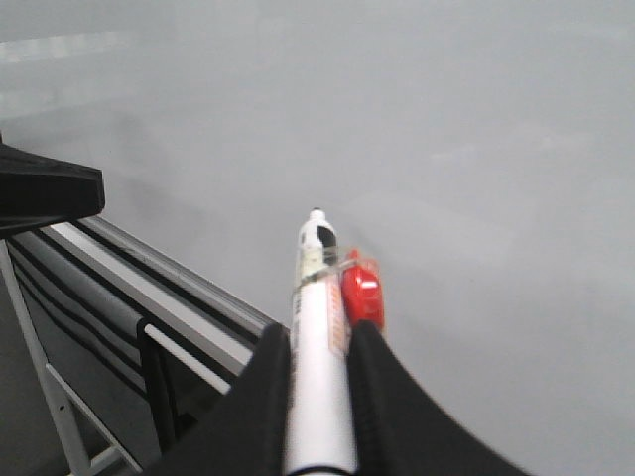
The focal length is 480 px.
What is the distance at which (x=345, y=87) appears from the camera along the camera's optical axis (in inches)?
9.06

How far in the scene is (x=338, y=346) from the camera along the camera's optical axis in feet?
0.326

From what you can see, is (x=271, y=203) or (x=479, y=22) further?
(x=271, y=203)

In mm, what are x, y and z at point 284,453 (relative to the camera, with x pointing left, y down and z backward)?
(6, 37, -80)

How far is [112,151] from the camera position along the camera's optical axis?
0.414m

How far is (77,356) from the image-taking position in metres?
0.706

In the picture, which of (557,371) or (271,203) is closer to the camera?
(557,371)

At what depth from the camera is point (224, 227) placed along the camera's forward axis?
33.6 cm

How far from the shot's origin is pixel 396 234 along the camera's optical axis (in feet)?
0.781

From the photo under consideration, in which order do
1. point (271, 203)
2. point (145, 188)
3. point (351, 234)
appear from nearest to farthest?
point (351, 234), point (271, 203), point (145, 188)

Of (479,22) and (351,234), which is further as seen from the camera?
(351,234)

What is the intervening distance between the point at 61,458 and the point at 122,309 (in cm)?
78.5

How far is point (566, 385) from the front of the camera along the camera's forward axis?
0.205 metres

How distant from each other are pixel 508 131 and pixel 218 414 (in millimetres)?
156

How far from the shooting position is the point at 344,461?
75mm

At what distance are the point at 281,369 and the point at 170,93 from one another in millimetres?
278

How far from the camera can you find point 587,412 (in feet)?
0.663

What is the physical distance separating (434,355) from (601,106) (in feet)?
0.452

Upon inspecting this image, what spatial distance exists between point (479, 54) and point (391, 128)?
50 millimetres

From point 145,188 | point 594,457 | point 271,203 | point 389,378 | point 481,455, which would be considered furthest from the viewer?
point 145,188

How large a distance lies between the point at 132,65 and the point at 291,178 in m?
0.162

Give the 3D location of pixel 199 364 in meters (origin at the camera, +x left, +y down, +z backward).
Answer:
(0.112, 0.126, -0.448)

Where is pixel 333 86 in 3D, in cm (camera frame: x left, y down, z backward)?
(-0.6, -6.8, -23.5)
